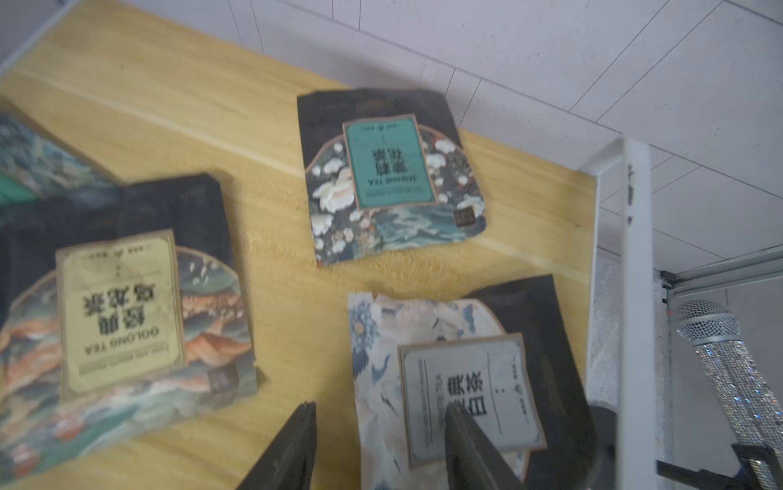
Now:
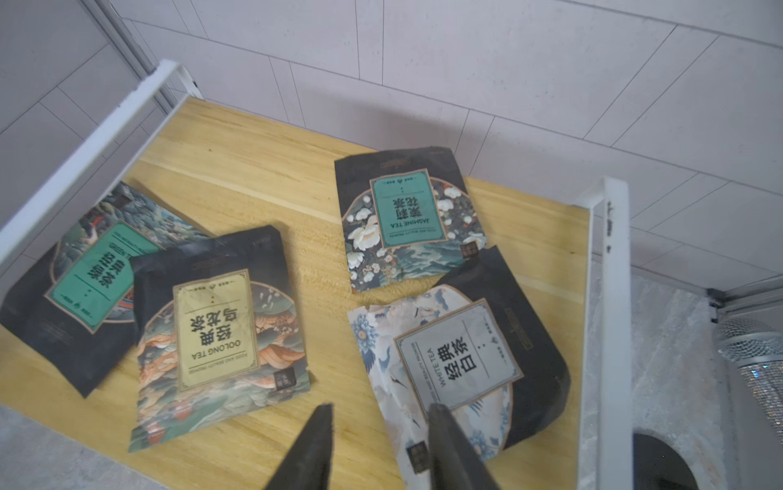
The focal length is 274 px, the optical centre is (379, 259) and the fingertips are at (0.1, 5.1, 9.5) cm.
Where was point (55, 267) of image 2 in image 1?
out of view
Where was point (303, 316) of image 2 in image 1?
[250, 295]
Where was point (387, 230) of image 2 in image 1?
[363, 188]
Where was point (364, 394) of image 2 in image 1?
[331, 396]
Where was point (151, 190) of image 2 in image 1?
[28, 115]
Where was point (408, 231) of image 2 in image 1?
[390, 190]
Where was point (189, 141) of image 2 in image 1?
[92, 51]
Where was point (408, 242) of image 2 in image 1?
[390, 204]
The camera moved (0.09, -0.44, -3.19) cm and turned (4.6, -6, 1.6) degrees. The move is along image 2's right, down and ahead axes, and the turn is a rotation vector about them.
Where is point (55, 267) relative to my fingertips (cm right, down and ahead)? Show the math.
In image 1: out of view, so can't triangulate
Depth: about 14.8 cm
Right of the camera = (x - centre x) * depth / focal length = (55 - 379) * 14.8 / 274 = -17.5 cm
Down from the camera = (y - centre y) * depth / focal length = (267 - 259) * 14.8 / 274 = 0.4 cm
From the fingertips = (right, down, depth) - fingertips = (-17.5, 0.4, 14.8) - (0.1, 5.1, 9.5) = (-17.6, -4.7, 5.3) cm
Between the fingers? no
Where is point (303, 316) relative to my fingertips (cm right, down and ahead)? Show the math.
In image 1: (250, 295)
Lens distortion: small
Corrected for the turn = (250, 295) rotated by (-4.6, 6, -1.6) degrees = (283, 319)
Shift in x = 283 - 303 = -20 px
Pixels from centre = 283 - 379 = -96 px
Depth = (focal length * move right - pixels from centre * move ahead) / shift = (274 * 0.09 - (-96) * (-3.19)) / (-20) = (24.66 - 306.24) / (-20) = -281.58 / (-20) = 14.1 cm
Right of the camera: about -3.9 cm
Down from the camera: about 2.7 cm
From the fingertips = (right, down, depth) - fingertips = (-3.9, 2.7, 14.1) - (0.1, 5.1, 9.5) = (-4.0, -2.4, 4.6) cm
Between the fingers? no
